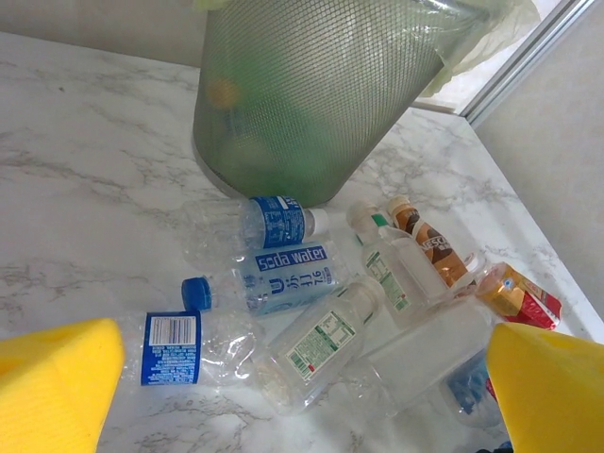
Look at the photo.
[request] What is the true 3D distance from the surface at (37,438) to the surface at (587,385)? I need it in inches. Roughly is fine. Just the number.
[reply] 4
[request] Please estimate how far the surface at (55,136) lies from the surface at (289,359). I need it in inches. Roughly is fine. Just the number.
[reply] 14
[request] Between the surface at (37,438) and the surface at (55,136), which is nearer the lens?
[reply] surface at (37,438)
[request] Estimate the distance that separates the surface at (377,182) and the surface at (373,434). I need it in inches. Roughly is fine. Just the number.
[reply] 14
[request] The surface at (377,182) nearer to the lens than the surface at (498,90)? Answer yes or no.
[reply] yes
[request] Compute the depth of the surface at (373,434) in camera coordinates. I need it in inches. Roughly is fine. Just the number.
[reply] 14
